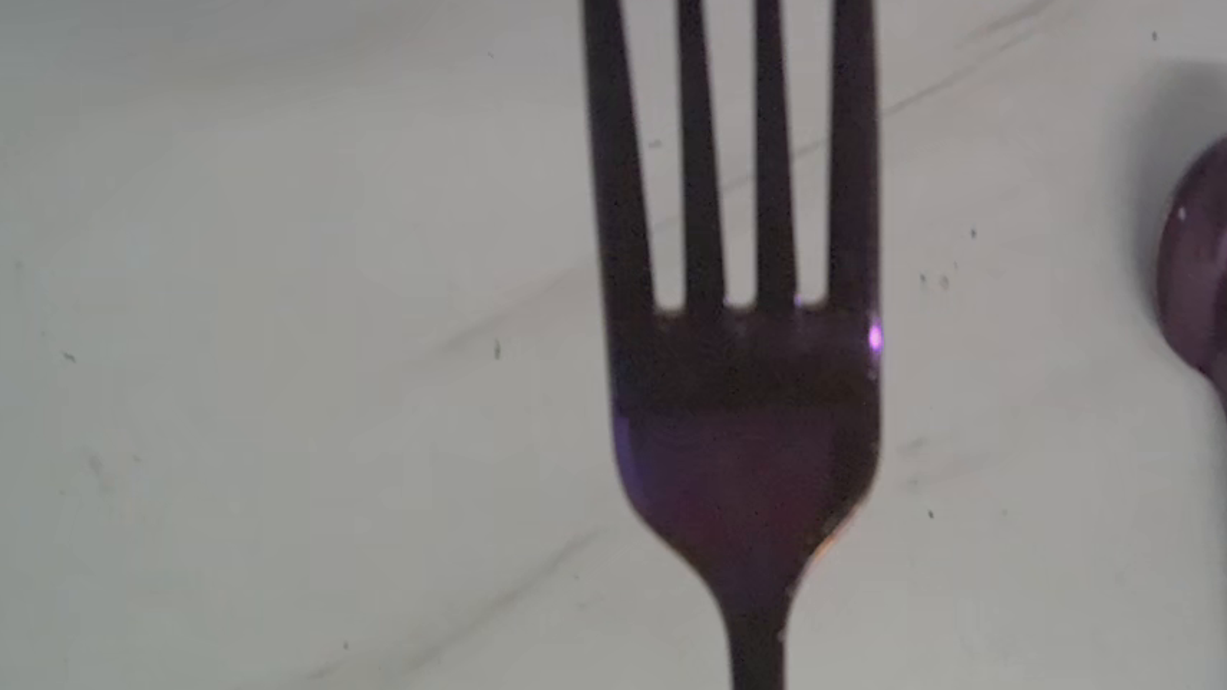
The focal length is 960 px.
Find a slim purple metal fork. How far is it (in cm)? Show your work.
Location: (739, 390)
Edge pixels: (616, 449), (878, 435)
Size in the image = √((878 − 616)² + (449 − 435)²) = 262 px
Actual size ≈ 2.5 cm
Distance from the camera = focal length × actual size ÷ size in the image = 960 × 2.5 ÷ 262 = 9.2 cm
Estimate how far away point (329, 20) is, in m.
0.195
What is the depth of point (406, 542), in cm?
20.3
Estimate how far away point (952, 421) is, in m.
0.220
